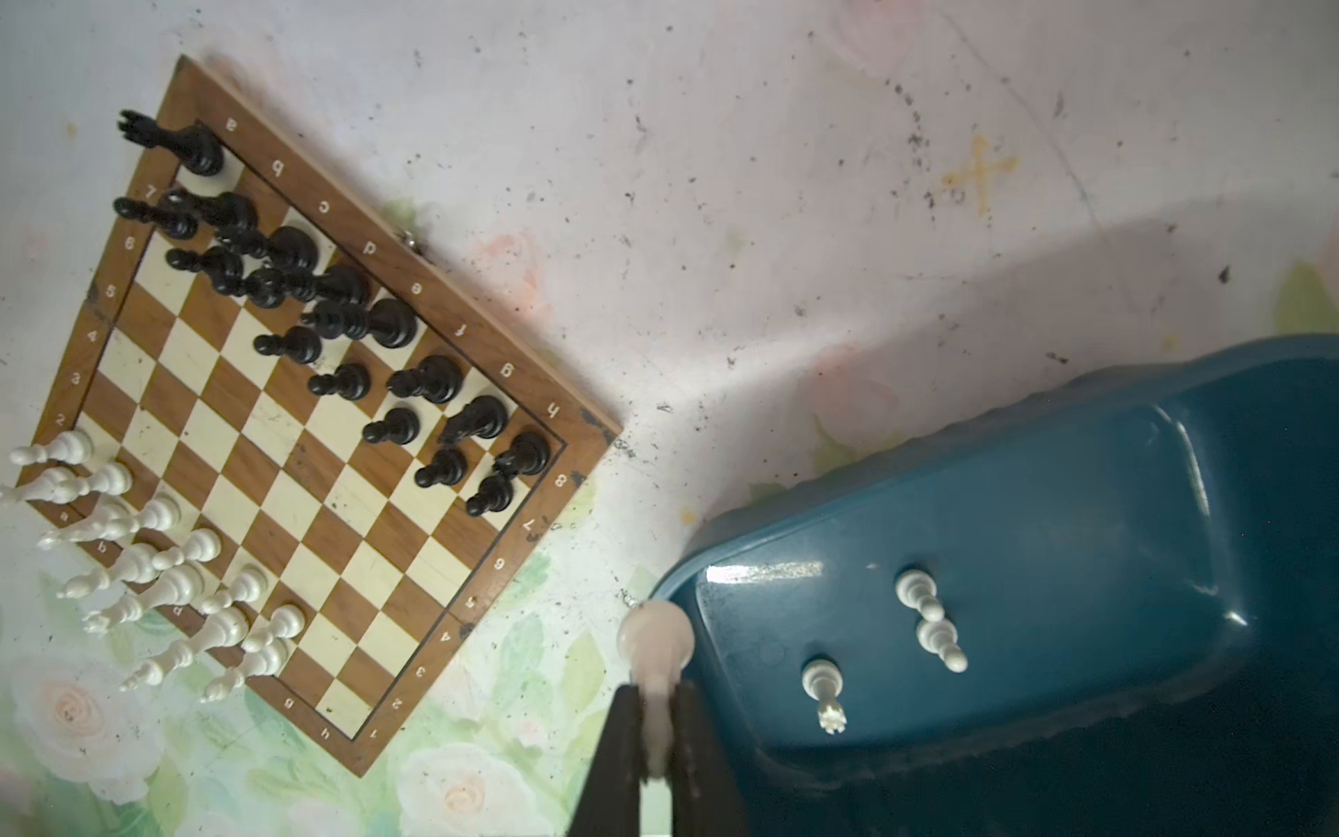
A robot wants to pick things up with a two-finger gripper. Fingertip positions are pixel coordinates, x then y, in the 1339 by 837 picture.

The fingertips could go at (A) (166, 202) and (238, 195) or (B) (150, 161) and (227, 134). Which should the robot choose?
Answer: B

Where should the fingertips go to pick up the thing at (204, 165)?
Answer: [[156, 156], [222, 142]]

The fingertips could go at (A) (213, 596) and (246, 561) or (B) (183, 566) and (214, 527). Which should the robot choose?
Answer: B

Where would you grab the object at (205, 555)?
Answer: [[167, 536], [232, 557]]

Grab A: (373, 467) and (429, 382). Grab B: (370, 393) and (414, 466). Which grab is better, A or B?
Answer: B

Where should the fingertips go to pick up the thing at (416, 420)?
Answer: [[395, 393], [410, 455]]

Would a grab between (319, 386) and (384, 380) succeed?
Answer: Yes

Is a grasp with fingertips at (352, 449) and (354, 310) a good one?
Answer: No

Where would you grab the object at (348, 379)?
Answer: [[340, 333], [365, 425]]

